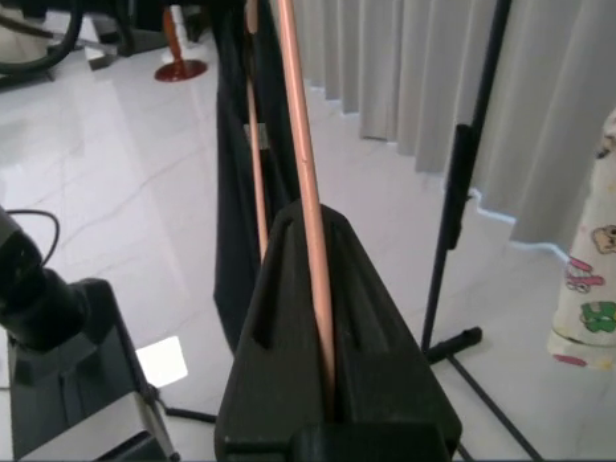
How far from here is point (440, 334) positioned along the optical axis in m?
1.31

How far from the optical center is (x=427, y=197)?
178.9 centimetres

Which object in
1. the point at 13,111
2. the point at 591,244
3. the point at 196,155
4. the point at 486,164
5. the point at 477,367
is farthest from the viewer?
the point at 13,111

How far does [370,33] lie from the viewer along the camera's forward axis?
1.90 m

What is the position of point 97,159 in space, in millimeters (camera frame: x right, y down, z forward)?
(-1150, -391, 2230)

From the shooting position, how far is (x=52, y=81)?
321.9 centimetres

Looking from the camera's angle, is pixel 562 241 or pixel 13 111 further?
pixel 13 111

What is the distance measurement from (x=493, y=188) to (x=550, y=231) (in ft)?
0.82

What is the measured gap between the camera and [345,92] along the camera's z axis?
7.566 ft

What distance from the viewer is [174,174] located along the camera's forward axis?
2.06 m

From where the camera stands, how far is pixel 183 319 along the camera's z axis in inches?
55.03

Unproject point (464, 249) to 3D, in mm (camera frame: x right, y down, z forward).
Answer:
(551, 66, 1563)

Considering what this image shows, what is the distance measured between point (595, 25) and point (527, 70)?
22.5 centimetres

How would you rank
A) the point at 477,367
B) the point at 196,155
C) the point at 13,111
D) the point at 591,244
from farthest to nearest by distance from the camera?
the point at 13,111 → the point at 196,155 → the point at 477,367 → the point at 591,244

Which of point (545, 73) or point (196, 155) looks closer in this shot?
point (545, 73)

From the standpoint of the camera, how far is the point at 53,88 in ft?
10.24

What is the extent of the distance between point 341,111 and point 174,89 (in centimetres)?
120.1

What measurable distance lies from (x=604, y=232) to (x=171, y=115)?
2.44 m

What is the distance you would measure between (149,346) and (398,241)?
3.114 ft

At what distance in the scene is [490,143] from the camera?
5.244ft

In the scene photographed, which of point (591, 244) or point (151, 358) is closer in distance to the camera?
point (591, 244)

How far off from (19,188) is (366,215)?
1.79m

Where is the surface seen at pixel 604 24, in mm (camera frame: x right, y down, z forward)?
(744, -521, 1120)
